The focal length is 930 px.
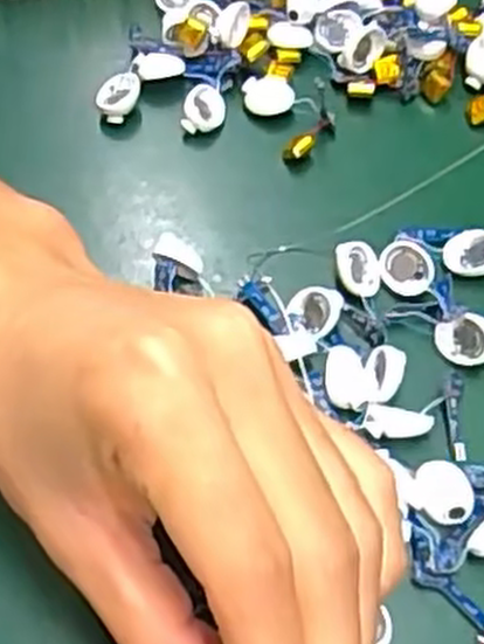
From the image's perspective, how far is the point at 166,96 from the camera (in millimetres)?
349

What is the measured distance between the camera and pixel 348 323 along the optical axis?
30.2 centimetres

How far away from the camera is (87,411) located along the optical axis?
0.19 m

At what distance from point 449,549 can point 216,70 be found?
187 millimetres

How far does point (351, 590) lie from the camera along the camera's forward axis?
19.5cm

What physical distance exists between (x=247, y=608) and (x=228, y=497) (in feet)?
0.07

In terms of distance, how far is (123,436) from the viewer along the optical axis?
0.605 feet

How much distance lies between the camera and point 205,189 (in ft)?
1.14

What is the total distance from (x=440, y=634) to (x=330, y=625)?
3.25 inches

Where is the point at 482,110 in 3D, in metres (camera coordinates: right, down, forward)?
(0.085, -0.077, 0.342)

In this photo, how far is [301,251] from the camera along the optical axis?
0.32 m

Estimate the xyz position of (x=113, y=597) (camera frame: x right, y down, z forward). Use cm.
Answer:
(-3.0, 6.2, 21.4)

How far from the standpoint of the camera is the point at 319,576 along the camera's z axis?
0.19 m

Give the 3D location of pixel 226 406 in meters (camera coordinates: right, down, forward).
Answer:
(-0.004, 0.017, 0.191)

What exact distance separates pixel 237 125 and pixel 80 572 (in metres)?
0.18

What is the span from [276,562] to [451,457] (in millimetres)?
117

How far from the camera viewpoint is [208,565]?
0.18m

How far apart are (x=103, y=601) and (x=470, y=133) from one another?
0.22m
